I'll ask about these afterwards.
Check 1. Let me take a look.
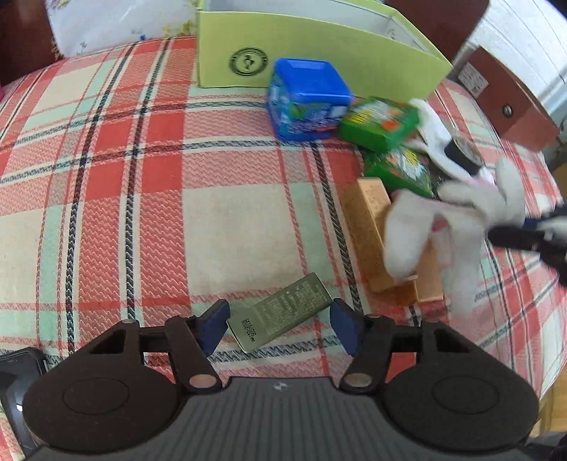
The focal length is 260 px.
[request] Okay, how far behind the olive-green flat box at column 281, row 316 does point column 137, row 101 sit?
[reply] 6.3 cm
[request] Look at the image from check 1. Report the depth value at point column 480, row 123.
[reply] 33.4 cm
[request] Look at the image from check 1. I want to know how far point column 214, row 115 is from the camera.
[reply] 20.9 cm
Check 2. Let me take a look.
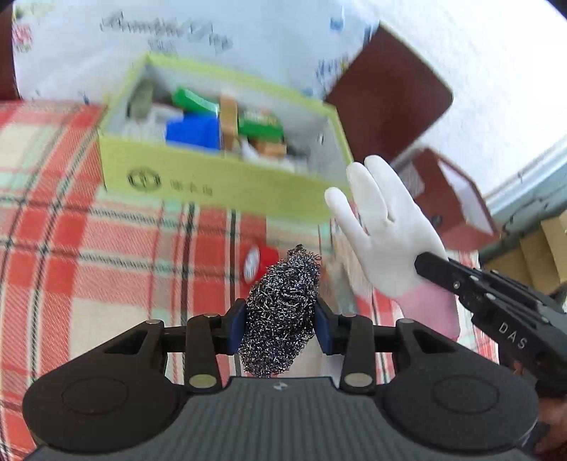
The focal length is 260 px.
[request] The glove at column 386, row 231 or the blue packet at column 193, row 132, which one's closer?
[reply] the glove
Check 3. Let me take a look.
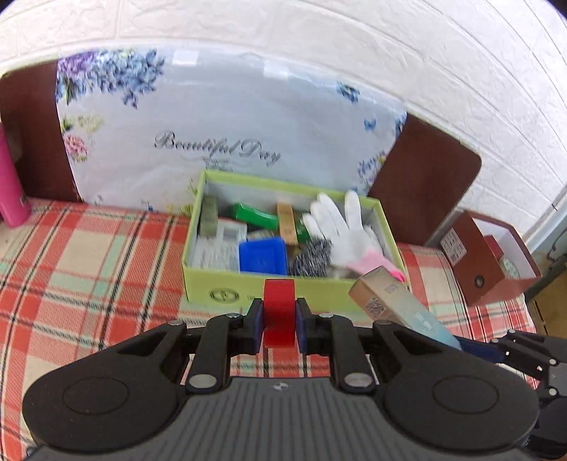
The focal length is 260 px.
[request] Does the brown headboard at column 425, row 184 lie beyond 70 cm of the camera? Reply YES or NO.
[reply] NO
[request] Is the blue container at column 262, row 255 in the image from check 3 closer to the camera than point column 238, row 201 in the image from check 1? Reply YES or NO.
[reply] NO
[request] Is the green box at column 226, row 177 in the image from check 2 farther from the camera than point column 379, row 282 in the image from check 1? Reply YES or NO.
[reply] YES
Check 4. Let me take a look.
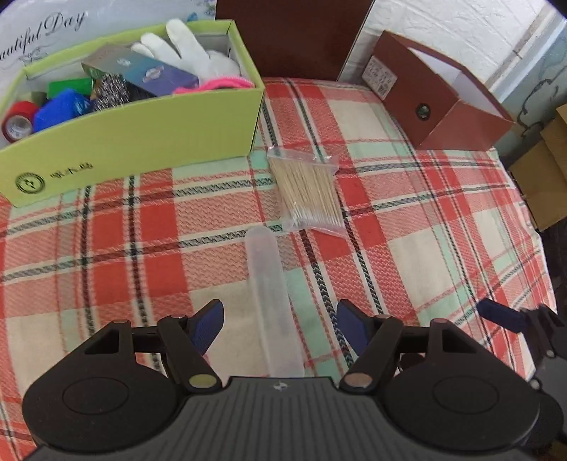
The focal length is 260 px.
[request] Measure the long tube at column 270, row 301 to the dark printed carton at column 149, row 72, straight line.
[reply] 23.1 cm
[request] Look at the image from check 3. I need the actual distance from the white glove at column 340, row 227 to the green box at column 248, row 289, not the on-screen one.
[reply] 16.3 cm
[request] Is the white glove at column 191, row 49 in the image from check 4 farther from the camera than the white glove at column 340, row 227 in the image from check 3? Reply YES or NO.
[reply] NO
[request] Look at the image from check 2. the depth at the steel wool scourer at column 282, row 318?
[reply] 12.2 cm
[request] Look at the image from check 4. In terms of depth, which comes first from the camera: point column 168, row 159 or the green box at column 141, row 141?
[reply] the green box at column 141, row 141
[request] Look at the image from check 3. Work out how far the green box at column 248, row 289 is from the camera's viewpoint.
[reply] 28.7 cm
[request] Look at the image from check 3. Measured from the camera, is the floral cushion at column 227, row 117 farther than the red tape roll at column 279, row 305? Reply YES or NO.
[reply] YES
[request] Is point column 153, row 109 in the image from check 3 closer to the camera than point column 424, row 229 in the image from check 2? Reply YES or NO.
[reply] NO
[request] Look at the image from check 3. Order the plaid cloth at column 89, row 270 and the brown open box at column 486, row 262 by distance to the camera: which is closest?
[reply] the plaid cloth
